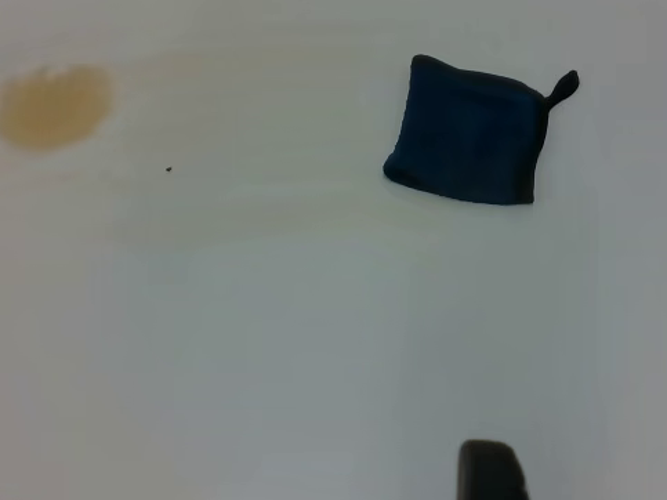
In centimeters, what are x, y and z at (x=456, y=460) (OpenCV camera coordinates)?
(7.1, 12.3, 48.5)

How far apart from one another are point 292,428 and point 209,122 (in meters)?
0.253

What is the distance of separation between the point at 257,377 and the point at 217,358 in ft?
0.095

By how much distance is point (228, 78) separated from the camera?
2.160ft

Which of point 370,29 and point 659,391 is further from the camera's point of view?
point 370,29

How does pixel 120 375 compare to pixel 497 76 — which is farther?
pixel 497 76

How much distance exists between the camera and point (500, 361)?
520 millimetres

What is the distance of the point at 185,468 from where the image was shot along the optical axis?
48.6cm

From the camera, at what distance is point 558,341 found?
52.7 cm

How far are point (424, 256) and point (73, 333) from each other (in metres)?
0.233

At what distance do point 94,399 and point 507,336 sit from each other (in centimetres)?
25.8

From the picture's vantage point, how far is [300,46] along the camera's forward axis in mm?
677

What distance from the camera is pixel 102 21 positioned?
2.278 ft

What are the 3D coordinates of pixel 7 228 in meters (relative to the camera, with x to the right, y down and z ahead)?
(-0.223, -0.014, 0.582)

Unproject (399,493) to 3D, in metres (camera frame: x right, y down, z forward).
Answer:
(0.038, 0.139, 0.475)

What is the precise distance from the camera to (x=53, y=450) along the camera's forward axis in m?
0.494

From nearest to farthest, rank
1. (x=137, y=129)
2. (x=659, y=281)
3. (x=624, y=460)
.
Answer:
(x=624, y=460)
(x=659, y=281)
(x=137, y=129)

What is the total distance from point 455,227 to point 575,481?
18.6cm

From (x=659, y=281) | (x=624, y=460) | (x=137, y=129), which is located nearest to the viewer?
(x=624, y=460)

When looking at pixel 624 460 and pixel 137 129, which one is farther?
pixel 137 129

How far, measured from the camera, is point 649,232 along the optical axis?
0.573m

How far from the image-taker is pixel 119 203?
592mm

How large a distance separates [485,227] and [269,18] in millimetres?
261
